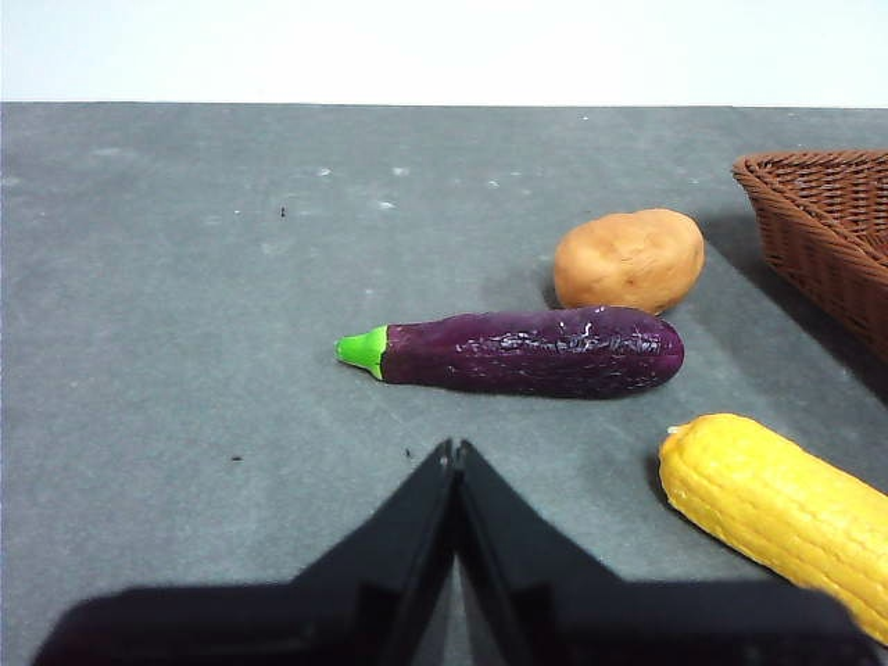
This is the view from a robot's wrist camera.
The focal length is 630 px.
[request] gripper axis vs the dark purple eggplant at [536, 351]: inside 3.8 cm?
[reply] no
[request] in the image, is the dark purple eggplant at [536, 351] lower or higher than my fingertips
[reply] higher
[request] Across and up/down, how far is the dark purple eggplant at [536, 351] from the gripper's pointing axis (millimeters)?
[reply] right: 38 mm, then down: 39 mm
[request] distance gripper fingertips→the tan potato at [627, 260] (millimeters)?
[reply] 234 mm
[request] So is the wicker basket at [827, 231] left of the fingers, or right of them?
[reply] right
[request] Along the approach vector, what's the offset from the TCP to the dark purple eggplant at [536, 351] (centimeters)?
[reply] 15.8 cm
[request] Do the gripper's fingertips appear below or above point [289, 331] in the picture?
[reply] below
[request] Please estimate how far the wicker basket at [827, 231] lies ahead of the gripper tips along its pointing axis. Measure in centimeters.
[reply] 22.8 cm
